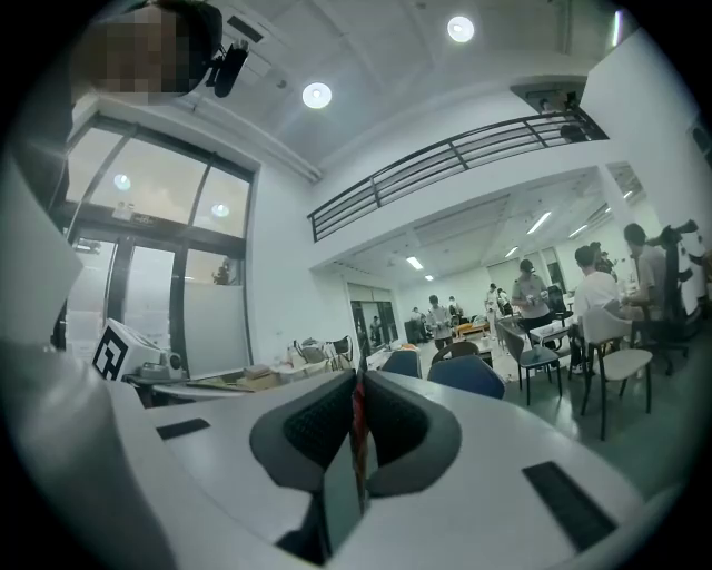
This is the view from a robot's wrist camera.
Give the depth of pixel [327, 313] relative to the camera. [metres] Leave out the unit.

3.69

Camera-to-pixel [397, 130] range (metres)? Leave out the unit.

2.96

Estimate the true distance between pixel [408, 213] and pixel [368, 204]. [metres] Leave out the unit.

0.88

